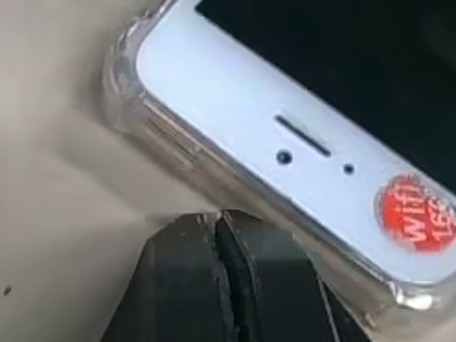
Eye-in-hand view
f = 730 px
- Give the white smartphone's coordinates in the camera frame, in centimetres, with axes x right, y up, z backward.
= 3.8, 2.3, -11.1
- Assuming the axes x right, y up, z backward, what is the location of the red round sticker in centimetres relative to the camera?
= 3.7, -0.3, -9.9
